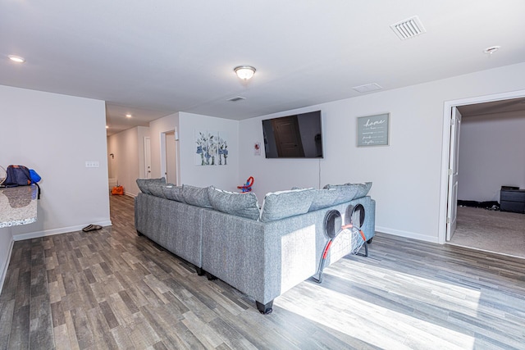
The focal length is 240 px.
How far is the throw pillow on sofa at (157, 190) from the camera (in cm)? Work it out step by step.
Edges: (148, 185), (164, 185)
True size ≈ 22.3 cm
Apparent size = 164 - 148 = 16 px
Depth = focal length × true size / apparent size = 240 × 22.3 / 16 = 334.5 cm
